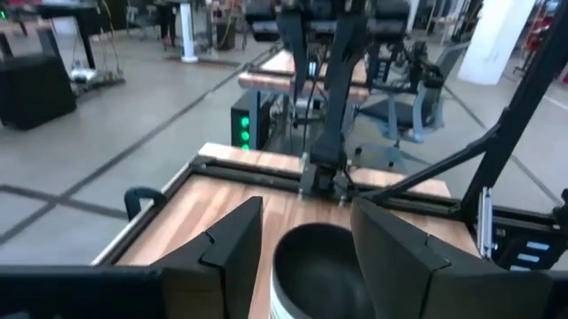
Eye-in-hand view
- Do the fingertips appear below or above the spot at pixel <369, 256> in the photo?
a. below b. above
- b
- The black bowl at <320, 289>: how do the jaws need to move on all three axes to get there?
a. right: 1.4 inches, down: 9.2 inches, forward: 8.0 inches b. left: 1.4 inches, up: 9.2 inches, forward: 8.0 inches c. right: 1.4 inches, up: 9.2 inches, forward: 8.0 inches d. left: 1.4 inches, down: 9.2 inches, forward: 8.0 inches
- a
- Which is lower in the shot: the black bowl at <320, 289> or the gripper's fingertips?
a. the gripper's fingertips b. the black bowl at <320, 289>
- b
